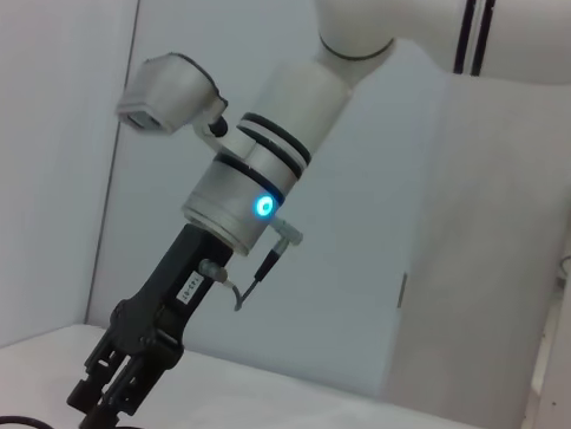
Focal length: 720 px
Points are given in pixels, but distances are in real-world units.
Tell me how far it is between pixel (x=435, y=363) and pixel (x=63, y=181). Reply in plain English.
Close to 1.426 m.

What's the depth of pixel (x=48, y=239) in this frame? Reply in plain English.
Approximately 0.792 m.

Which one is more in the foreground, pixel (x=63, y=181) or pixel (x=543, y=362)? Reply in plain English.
Pixel (x=63, y=181), it seems.

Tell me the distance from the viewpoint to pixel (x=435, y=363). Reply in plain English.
Roughly 1.985 m from the viewpoint.

